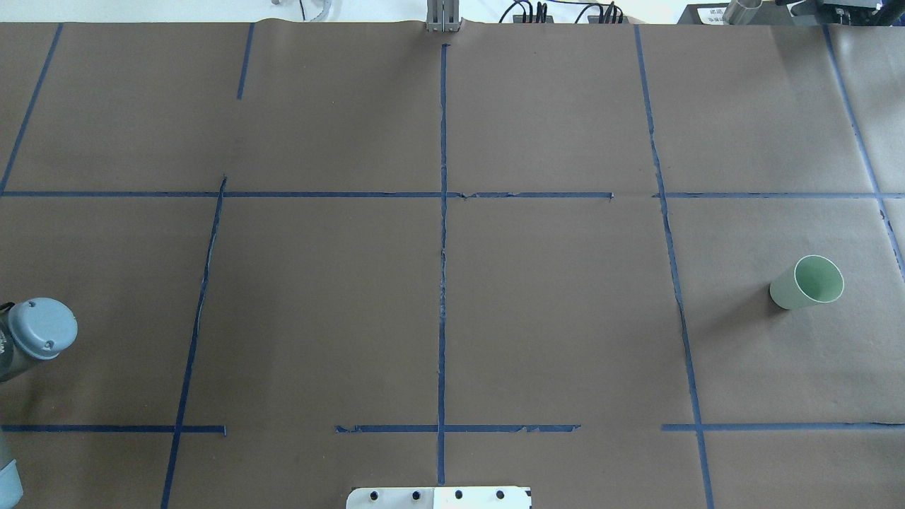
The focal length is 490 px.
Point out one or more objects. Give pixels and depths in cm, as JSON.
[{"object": "aluminium frame post", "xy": [442, 15], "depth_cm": 99.2}, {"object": "steel tumbler cup", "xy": [736, 13], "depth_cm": 107.7}, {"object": "green plastic cup", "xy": [813, 280], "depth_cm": 80.5}]
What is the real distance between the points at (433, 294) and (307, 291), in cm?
21.1
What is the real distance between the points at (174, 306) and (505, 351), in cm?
55.2
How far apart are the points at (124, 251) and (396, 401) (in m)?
0.539
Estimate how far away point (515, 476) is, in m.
0.734
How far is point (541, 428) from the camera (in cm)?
75.8
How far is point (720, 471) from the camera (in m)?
0.738
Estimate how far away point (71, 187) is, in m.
0.895
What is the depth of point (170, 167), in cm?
91.2
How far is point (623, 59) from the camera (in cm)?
101.2
